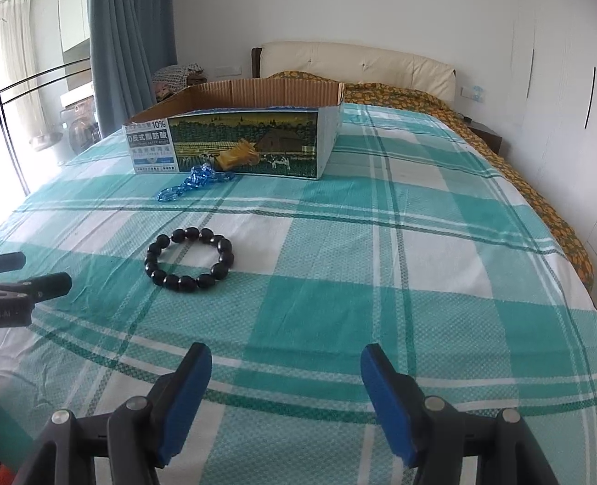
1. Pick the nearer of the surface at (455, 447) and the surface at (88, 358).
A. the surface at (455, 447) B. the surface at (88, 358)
A
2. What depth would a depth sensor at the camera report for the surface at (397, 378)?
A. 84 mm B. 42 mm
A
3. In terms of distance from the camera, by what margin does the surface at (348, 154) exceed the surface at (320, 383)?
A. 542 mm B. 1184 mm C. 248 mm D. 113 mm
C
